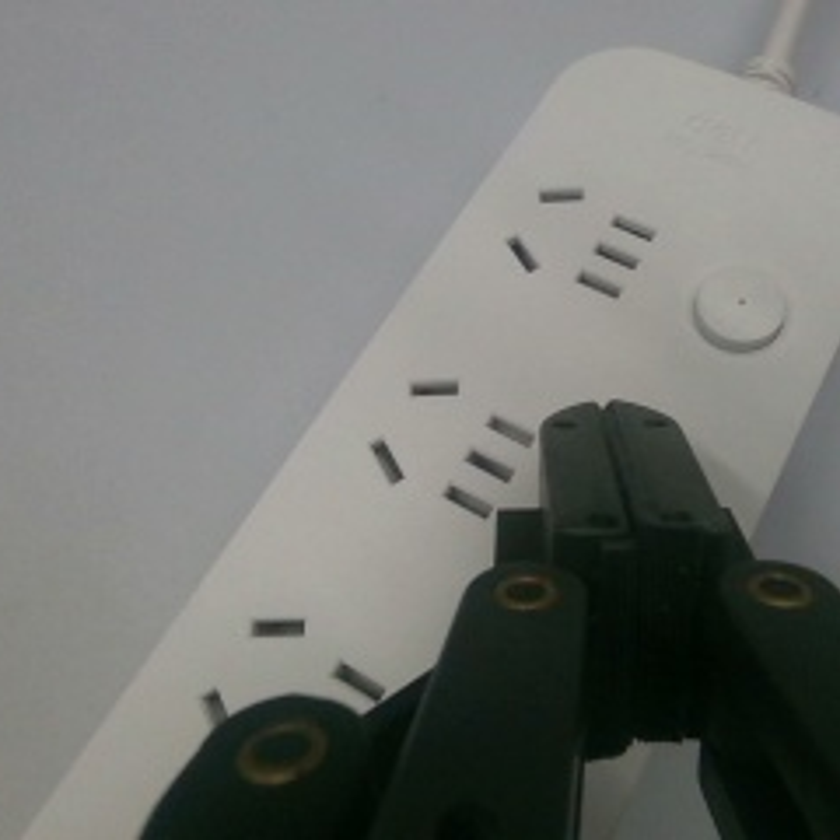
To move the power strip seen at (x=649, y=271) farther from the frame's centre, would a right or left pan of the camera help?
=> left
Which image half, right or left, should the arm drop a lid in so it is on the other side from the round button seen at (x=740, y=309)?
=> left
